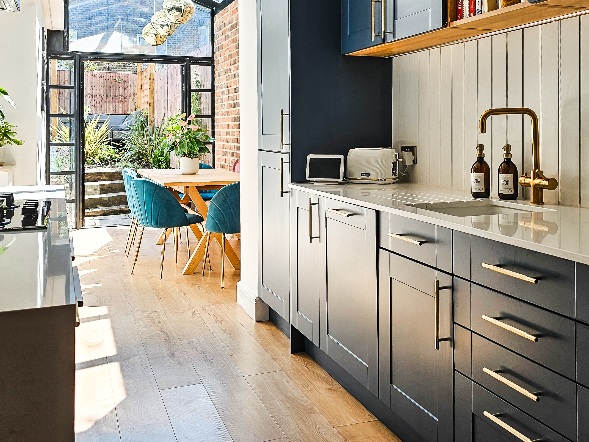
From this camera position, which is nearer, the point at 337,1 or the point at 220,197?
the point at 337,1

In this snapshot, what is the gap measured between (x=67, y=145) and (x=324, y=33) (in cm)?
518

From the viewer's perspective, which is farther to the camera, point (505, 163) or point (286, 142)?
point (286, 142)

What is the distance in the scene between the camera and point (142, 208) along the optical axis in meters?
4.94

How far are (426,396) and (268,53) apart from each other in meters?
2.17

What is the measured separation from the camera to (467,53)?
279 centimetres

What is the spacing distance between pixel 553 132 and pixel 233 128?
5152 mm

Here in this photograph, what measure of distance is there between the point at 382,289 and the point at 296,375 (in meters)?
0.86

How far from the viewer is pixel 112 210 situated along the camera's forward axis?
8.12 m

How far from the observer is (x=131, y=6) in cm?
787

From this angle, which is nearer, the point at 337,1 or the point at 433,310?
the point at 433,310

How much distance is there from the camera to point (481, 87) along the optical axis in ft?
8.89

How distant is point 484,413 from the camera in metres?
1.83

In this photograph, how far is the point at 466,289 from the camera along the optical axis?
6.23 feet

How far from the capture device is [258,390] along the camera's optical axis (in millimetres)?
2890

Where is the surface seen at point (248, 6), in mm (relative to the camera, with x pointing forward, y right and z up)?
(3987, -290, 1361)

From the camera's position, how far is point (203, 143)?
22.2 ft

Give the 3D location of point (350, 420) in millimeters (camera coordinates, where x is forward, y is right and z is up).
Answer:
(2593, 224, -787)

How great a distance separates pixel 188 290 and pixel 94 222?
141 inches

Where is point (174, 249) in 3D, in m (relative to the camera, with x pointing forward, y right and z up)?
(6.02, -1.11, -0.26)

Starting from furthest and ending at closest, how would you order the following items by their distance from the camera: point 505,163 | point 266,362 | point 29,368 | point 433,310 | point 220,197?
point 220,197 > point 266,362 > point 505,163 > point 433,310 > point 29,368

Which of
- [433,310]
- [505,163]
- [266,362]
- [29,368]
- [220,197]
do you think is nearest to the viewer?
[29,368]

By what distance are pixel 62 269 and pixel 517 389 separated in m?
1.15
